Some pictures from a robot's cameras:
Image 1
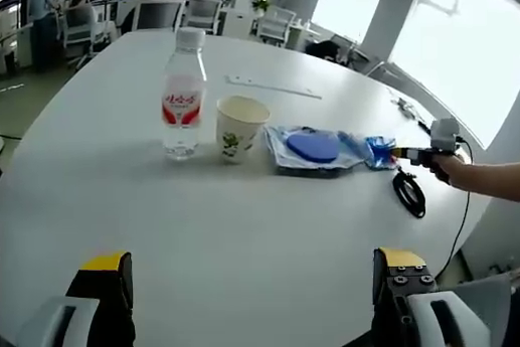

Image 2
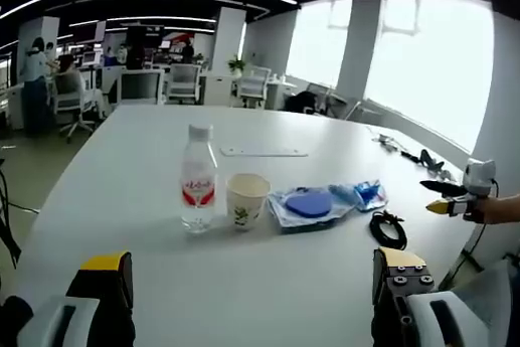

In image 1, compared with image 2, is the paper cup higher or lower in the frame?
Higher.
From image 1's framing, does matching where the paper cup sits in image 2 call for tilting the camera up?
Yes.
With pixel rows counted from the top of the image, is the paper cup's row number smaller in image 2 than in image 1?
No.
